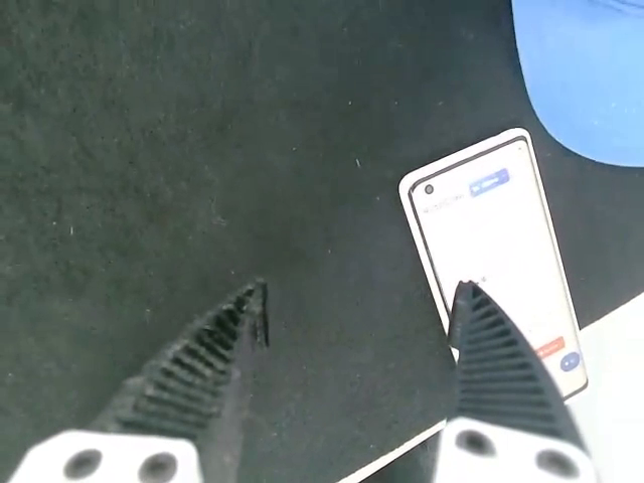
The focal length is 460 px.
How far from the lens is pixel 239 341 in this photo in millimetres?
107

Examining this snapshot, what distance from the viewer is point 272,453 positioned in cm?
23.2

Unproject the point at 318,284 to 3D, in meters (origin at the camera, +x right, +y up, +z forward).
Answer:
(0.001, -0.024, 0.224)

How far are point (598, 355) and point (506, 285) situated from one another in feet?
0.295

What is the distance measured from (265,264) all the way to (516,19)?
16.9 cm

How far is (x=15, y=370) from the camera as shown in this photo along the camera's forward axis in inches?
7.84

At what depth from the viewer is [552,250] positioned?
9.75 inches

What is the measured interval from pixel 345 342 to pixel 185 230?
0.317 feet

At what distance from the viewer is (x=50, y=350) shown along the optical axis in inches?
7.92

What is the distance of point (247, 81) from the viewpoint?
202 mm

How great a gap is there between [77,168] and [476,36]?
0.192 meters

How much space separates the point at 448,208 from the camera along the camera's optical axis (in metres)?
0.230

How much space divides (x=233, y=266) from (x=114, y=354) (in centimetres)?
6.6

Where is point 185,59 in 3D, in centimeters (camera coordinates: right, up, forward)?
(-5.5, 7.5, 19.5)

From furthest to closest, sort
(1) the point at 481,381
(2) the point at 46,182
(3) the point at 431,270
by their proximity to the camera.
(3) the point at 431,270, (2) the point at 46,182, (1) the point at 481,381

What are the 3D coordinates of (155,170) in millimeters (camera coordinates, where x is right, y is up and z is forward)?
(-70, 28, 199)

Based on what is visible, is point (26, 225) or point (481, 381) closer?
point (481, 381)

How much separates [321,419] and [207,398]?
0.159 meters

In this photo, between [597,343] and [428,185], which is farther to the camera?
[597,343]

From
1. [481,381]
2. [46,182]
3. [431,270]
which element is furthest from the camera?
[431,270]

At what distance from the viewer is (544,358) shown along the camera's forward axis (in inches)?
10.19

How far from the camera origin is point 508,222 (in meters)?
0.239

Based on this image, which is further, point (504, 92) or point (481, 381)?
point (504, 92)
